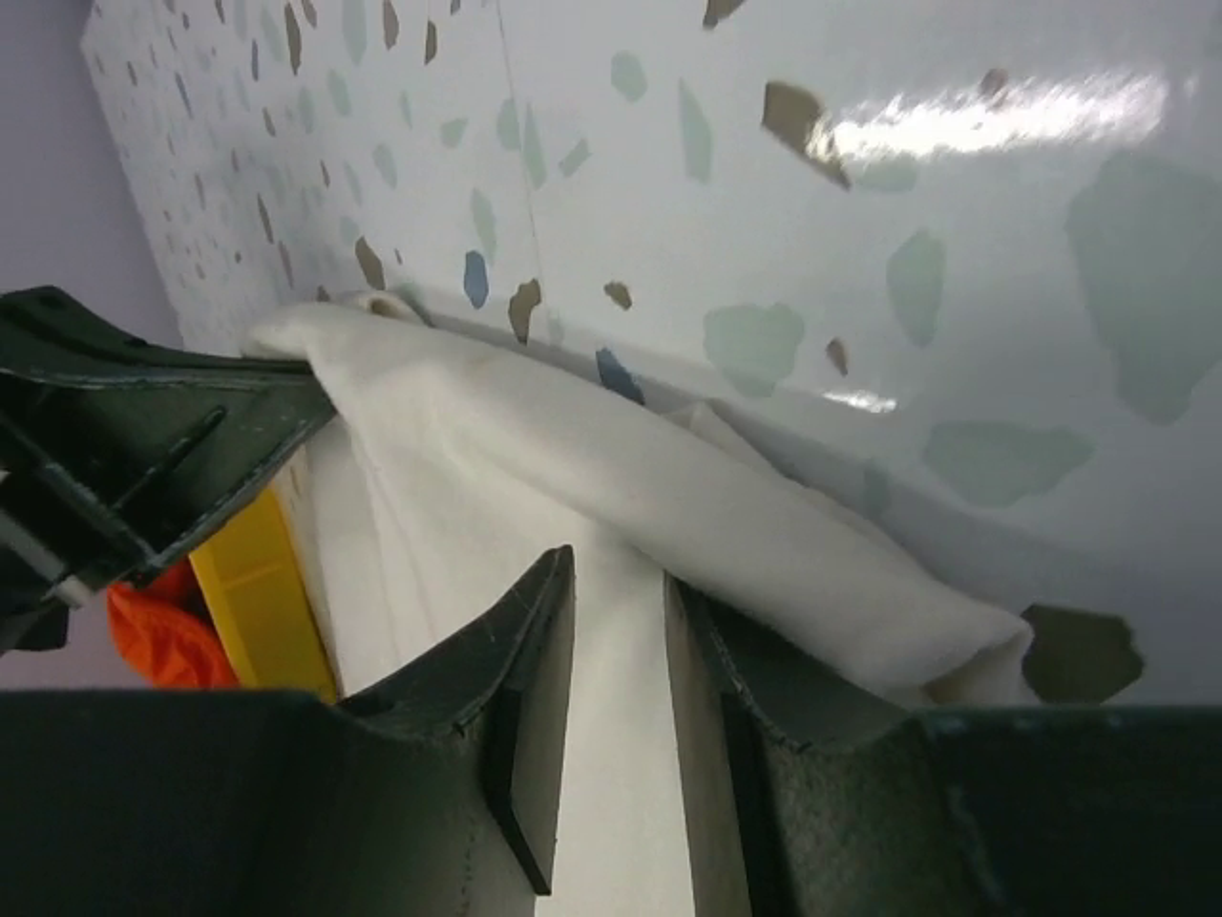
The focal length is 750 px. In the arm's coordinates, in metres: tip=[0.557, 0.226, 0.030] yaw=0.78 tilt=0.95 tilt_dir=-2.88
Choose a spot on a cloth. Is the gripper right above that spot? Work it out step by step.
Cloth: at (468, 457)
Spot straight below the gripper: (629, 556)
Error right in the picture ≈ -0.055 m
Error up in the picture ≈ 0.004 m
Picture right, in the arm's axes = (cos(yaw), sin(yaw)) = (cos(0.78), sin(0.78)) = (0.711, 0.703)
Picture up, in the arm's axes = (-sin(yaw), cos(yaw)) = (-0.703, 0.711)
Move = error right · picture right + error up · picture up = -0.055 · (0.711, 0.703) + 0.004 · (-0.703, 0.711) = (-0.042, -0.036) m
New position = tip + move = (0.557, 0.226) + (-0.042, -0.036) = (0.515, 0.190) m
Length of the move = √((-0.042)² + (-0.036)²) = 0.055 m
Lined up (within 0.02 m)? 0.055 ≥ 0.02, so no
